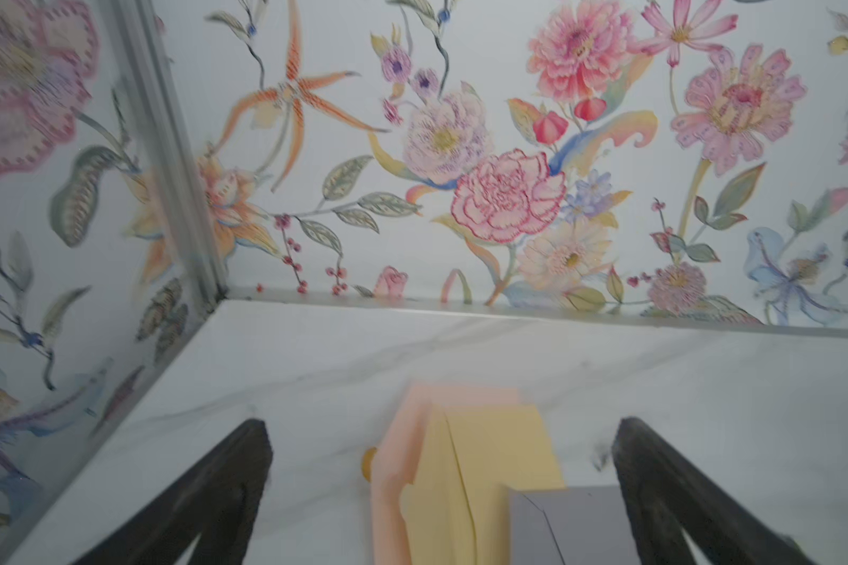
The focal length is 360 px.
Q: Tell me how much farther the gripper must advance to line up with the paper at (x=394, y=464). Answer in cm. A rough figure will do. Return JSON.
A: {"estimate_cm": 13}
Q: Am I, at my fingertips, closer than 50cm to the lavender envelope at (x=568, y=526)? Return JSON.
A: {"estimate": true}
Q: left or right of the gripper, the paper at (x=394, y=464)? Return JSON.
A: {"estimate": "left"}
